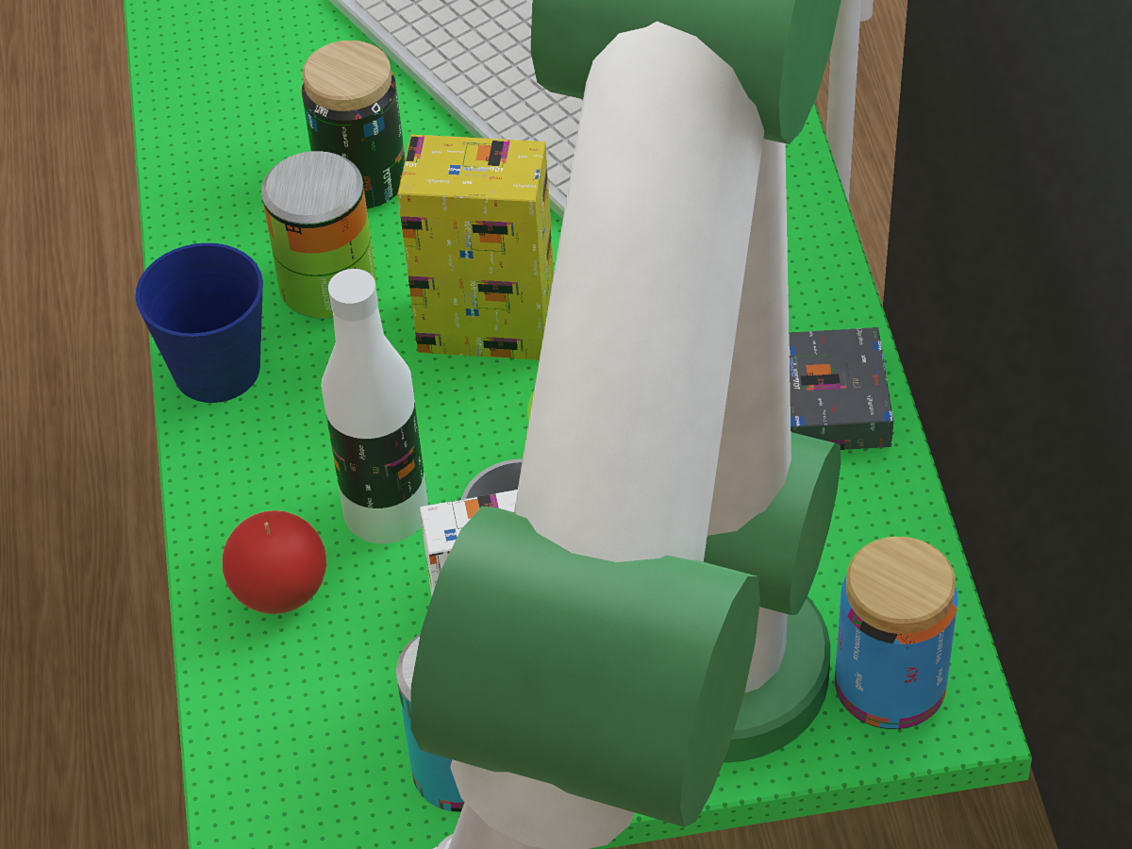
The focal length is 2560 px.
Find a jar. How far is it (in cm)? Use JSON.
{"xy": [895, 632], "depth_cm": 158.4}
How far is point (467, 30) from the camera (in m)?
2.099
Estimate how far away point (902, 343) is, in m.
2.671
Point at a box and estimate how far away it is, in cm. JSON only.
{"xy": [477, 244], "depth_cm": 179.8}
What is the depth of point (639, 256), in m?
1.097
